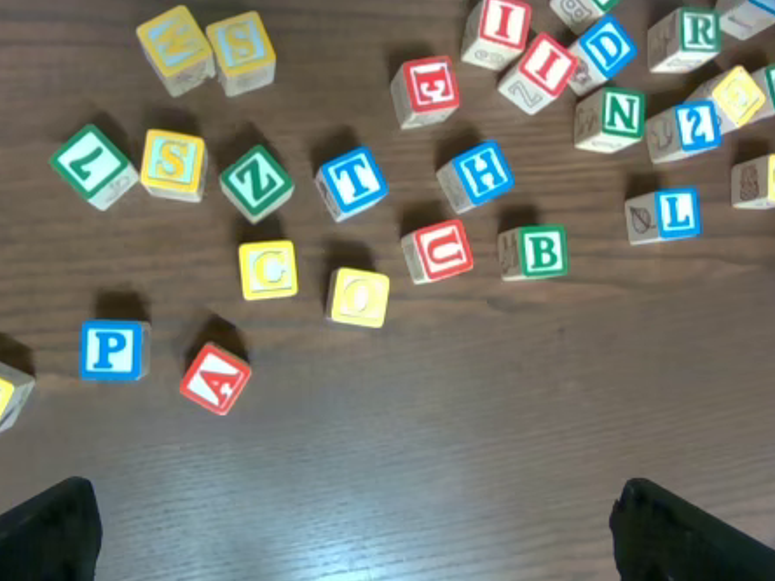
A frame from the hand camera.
> Does dragging the yellow block at (267, 259) rightward take it away from the middle of the image?
A: no
B: yes
A
> Is the yellow block at (267, 259) the wrong answer to 'which is more to the right in this image, the yellow block at (267, 259) or the blue block at (112, 339)?'
A: no
B: yes
A
